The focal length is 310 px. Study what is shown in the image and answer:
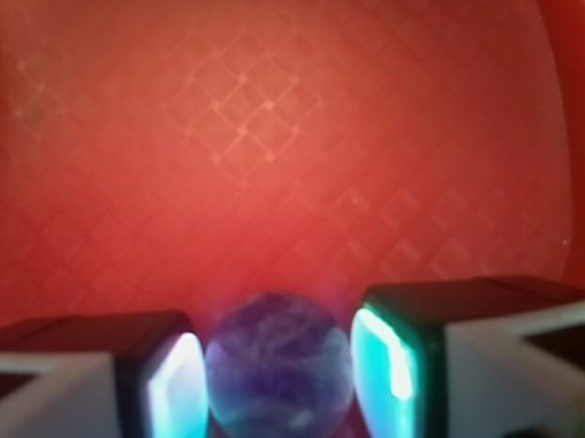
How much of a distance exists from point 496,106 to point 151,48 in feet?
0.286

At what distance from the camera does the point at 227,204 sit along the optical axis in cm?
7.4

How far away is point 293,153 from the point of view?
7.6 cm

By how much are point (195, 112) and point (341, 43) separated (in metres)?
0.039

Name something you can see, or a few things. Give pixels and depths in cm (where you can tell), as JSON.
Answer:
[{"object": "small mottled purple ball", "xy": [279, 363]}, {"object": "red tray floor", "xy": [274, 132], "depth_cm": 7.5}]

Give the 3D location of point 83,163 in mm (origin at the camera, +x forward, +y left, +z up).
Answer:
(69, 49, 13)

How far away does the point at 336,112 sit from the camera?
76mm

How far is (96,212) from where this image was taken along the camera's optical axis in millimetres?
70

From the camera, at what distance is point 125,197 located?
0.232 feet

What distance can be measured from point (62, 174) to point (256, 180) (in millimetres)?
45

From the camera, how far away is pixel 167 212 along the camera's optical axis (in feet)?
0.237

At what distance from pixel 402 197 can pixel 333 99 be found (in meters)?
0.029

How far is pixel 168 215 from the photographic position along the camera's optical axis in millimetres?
72

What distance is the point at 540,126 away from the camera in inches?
3.09

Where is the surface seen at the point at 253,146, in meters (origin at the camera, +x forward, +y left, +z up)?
(0.075, 0.009, 0.017)
